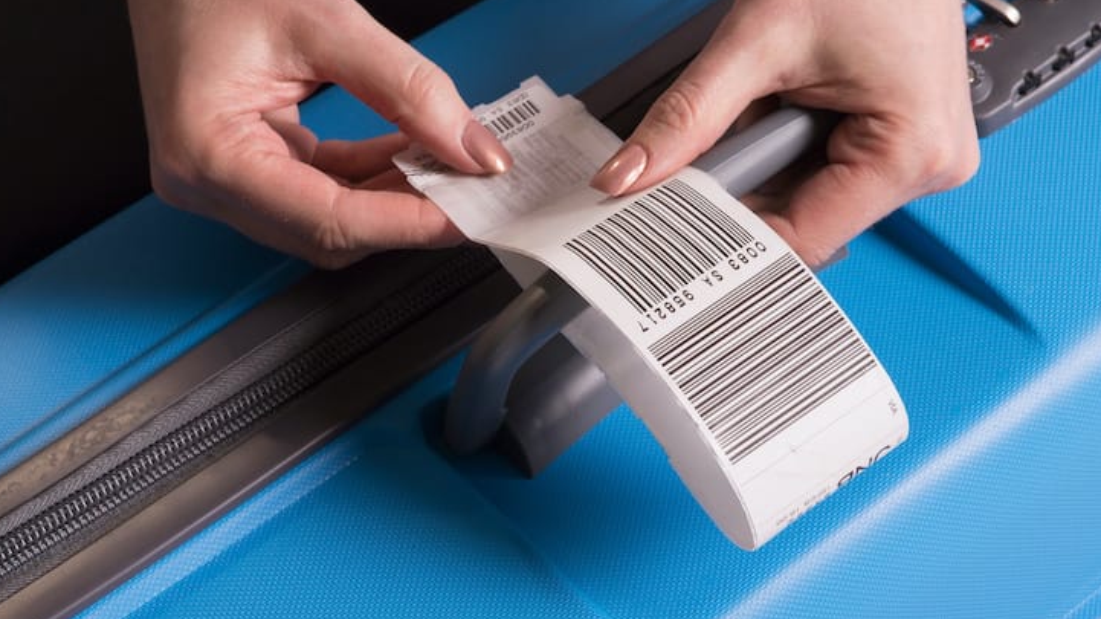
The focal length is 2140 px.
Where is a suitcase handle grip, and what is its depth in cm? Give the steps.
Pixel: (564, 303)
Edges: (445, 419), (820, 110)
Size in the image = sqrt((820 - 445)^2 + (419 - 110)^2) = 486 px
Physical size: about 14.6 cm
Depth = focal length * physical size / size in the image = 2140 * 14.6 / 486 = 64.3 cm
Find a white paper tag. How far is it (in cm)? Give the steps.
Pixel: (684, 317)
Edges: (474, 110), (849, 477)
Size in the image = sqrt((849 - 474)^2 + (477 - 110)^2) = 525 px
Physical size: about 14.9 cm
Depth = focal length * physical size / size in the image = 2140 * 14.9 / 525 = 60.7 cm
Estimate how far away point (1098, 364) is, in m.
0.680
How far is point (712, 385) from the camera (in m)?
0.593
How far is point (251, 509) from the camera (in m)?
0.658
